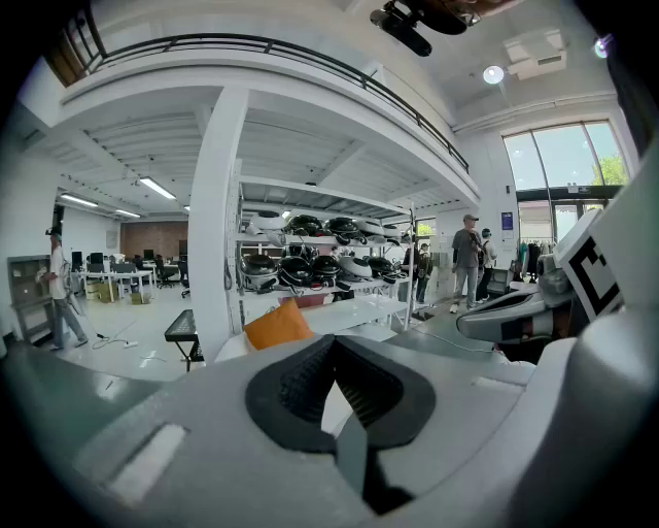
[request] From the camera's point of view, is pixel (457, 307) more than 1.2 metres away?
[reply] Yes.
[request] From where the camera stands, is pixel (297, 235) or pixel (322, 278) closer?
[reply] pixel (297, 235)
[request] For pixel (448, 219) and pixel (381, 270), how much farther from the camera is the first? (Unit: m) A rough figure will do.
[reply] 2.1
